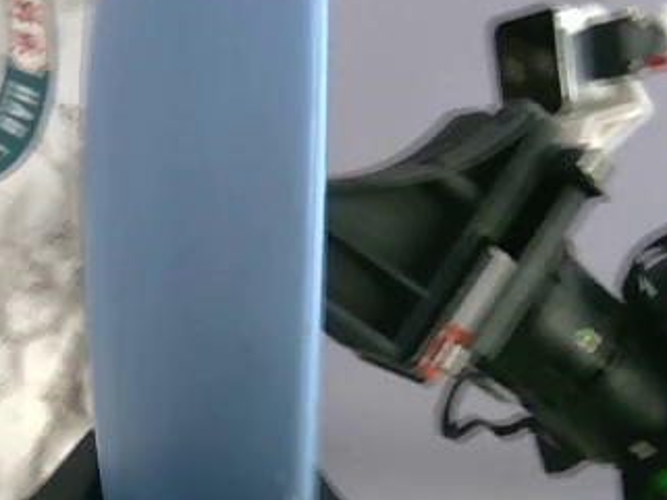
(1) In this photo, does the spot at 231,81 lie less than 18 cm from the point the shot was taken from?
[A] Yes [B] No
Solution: A
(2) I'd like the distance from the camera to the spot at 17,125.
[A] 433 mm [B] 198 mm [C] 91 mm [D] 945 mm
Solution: A
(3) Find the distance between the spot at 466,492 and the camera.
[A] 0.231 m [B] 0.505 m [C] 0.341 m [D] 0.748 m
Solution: D
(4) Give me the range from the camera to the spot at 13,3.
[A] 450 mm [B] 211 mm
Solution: A
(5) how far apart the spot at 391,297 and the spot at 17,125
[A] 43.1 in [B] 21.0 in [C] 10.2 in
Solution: C
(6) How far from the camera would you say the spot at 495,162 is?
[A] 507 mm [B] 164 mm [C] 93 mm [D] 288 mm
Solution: D
